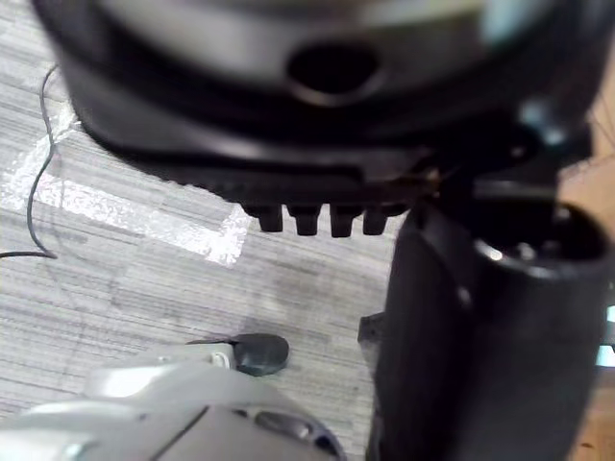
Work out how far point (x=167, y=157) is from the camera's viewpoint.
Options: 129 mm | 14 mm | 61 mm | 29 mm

61 mm

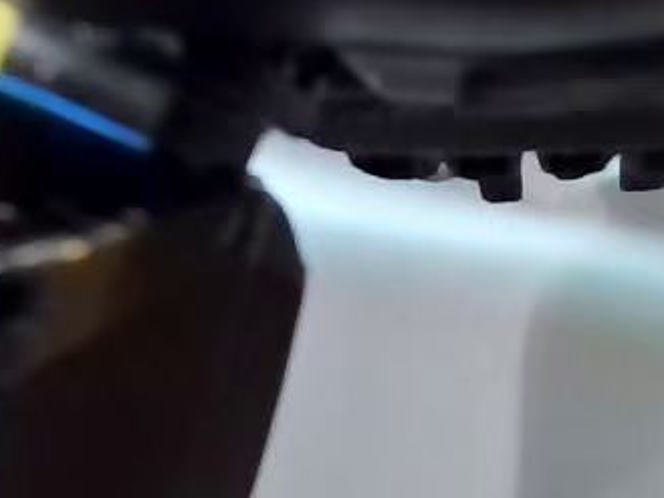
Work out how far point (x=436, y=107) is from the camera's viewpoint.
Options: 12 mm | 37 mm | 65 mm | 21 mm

65 mm

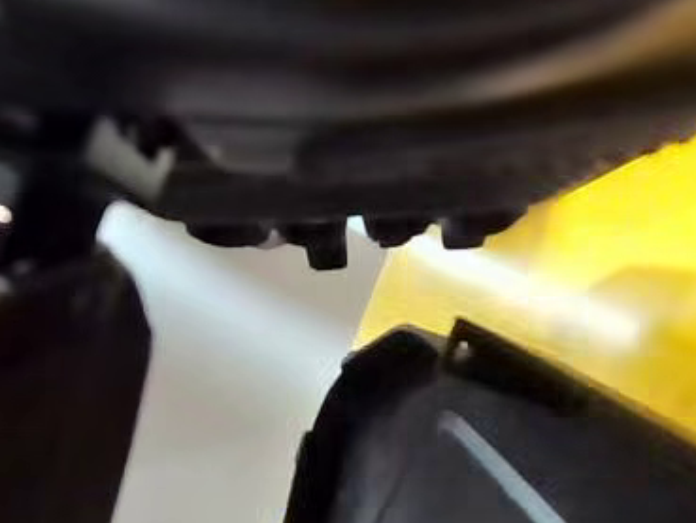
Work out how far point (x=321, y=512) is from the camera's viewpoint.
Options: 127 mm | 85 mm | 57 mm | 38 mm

127 mm

